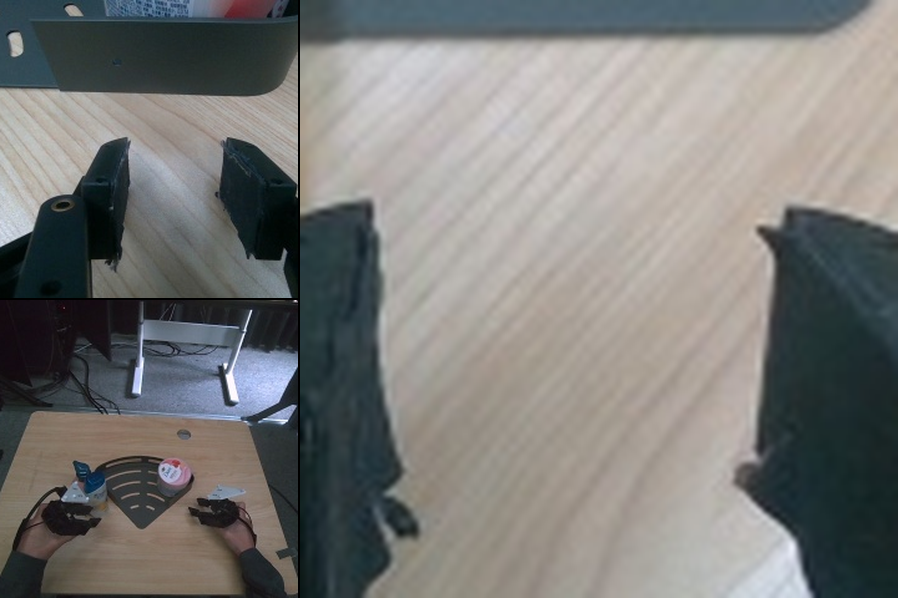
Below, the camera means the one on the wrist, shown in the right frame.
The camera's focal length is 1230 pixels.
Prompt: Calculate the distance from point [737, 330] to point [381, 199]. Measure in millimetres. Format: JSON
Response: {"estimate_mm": 62}

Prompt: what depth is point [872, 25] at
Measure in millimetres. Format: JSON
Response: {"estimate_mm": 229}

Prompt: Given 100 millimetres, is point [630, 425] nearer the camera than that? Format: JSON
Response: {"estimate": false}

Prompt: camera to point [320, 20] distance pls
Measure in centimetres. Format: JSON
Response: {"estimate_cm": 20.4}

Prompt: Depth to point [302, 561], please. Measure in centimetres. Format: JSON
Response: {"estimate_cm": 7.6}

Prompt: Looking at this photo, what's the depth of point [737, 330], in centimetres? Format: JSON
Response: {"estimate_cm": 20.5}

